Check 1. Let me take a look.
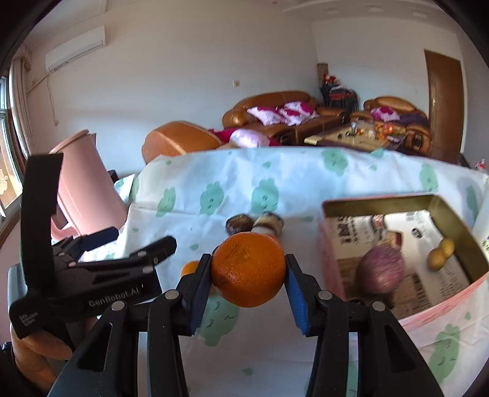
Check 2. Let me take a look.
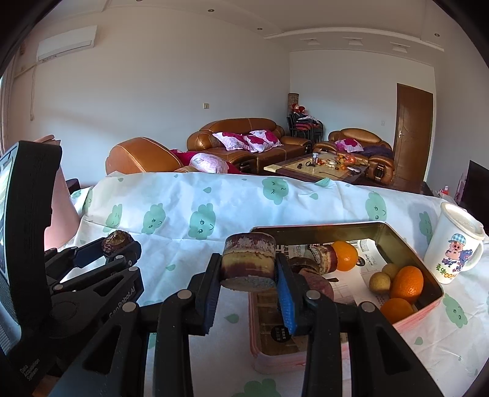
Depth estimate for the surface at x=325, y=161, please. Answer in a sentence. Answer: In camera coordinates, the surface at x=325, y=161 has a depth of 1.89 metres.
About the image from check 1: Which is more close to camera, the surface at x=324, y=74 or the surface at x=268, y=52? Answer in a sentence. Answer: Weighing the surface at x=324, y=74 against the surface at x=268, y=52 for camera distance, the nearer is the surface at x=268, y=52.
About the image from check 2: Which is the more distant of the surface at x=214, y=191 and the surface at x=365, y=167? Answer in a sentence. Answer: Comparing how far the surface at x=214, y=191 and the surface at x=365, y=167 are from the camera, the farther is the surface at x=365, y=167.
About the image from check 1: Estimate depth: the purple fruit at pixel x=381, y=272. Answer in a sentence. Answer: The estimated depth of the purple fruit at pixel x=381, y=272 from the camera is 0.11 metres.
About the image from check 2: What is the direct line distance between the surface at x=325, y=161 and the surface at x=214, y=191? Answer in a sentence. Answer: A string stretched from the surface at x=325, y=161 to the surface at x=214, y=191 would measure 1.90 metres.
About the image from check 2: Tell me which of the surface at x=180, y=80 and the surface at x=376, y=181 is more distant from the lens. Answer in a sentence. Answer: Of the pair the surface at x=180, y=80 and the surface at x=376, y=181, the one farther out is the surface at x=376, y=181.
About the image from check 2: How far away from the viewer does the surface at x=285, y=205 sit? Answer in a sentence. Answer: From the lens, the surface at x=285, y=205 is about 0.28 metres away.
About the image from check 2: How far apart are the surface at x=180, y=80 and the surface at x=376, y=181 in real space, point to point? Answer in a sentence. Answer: The surface at x=180, y=80 and the surface at x=376, y=181 sit about 3.43 metres from each other.
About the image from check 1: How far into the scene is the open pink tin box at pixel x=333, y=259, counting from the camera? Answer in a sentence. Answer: The distance from the camera to the open pink tin box at pixel x=333, y=259 is 0.14 metres.
